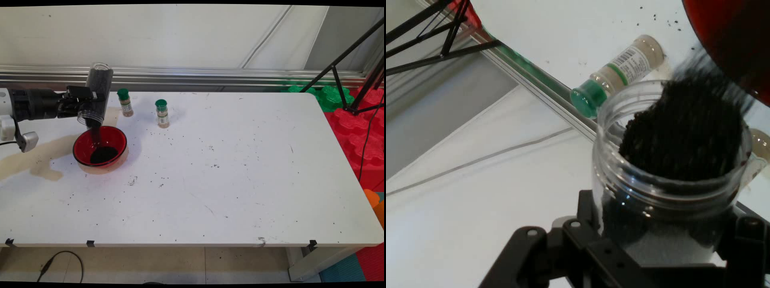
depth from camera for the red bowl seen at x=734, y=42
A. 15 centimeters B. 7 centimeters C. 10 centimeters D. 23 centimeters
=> D.
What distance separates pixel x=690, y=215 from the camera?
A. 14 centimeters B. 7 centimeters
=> A.
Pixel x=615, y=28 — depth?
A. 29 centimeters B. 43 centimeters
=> B.
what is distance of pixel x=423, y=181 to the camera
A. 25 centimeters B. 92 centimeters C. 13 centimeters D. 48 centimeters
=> B.
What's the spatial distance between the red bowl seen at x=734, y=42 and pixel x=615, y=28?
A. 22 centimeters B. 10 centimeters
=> A.
